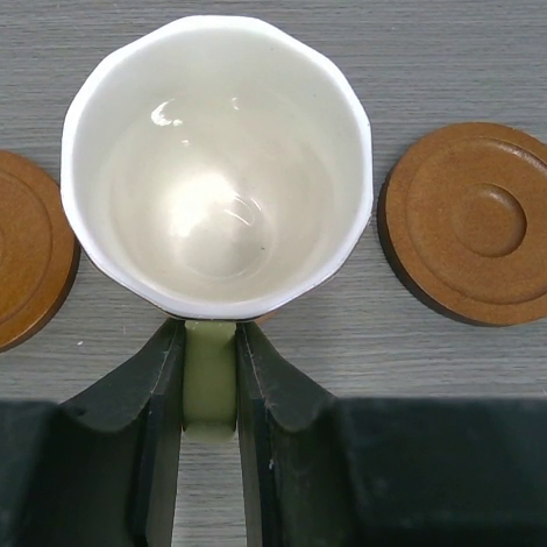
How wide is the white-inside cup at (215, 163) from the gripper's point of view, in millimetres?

I'd estimate 83 millimetres.

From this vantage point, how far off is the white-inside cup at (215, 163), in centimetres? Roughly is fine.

I'd say 15 centimetres.

